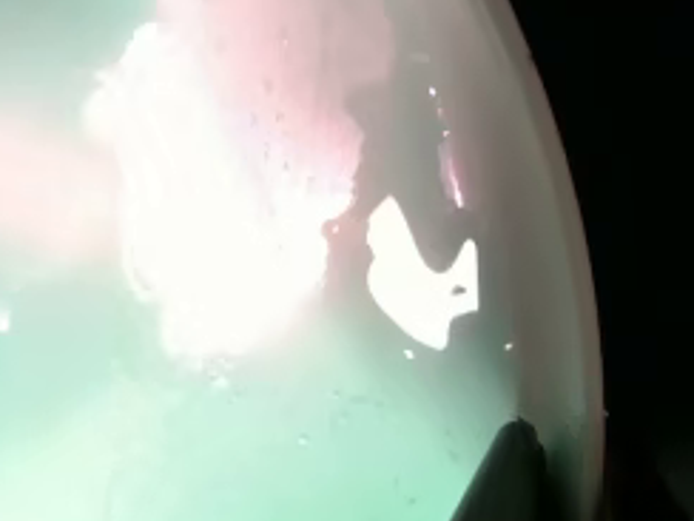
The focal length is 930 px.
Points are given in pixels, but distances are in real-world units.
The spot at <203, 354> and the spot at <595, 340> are 5.3 centimetres apart.
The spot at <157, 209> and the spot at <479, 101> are 4.6 centimetres apart.
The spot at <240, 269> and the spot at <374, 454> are 2.8 centimetres apart.
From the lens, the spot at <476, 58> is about 9.6 centimetres away.
